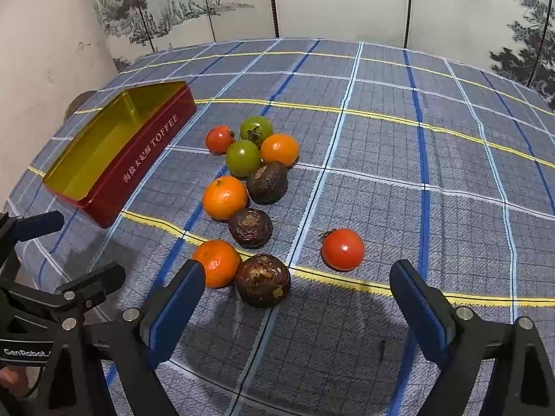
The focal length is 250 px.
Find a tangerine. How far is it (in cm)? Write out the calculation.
Pixel: (226, 195)
Endpoints: (205, 211), (242, 184)
Size in pixels = sqrt((242 - 205)^2 + (211 - 184)^2) = 46 px
True size: about 4.0 cm
Depth = focal length * true size / size in pixels = 250 * 4.0 / 46 = 21.7 cm
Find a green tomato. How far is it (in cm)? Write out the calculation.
Pixel: (243, 155)
Endpoints: (228, 167), (257, 148)
Size in pixels = sqrt((257 - 228)^2 + (167 - 148)^2) = 35 px
True size: about 3.4 cm
Depth = focal length * true size / size in pixels = 250 * 3.4 / 35 = 24.3 cm
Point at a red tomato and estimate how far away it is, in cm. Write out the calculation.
Pixel: (342, 247)
Endpoints: (321, 250), (364, 250)
Size in pixels = 364 - 321 = 43 px
True size: about 3.1 cm
Depth = focal length * true size / size in pixels = 250 * 3.1 / 43 = 18.0 cm
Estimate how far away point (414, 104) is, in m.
0.32
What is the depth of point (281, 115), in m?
0.32
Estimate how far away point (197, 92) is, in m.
0.39
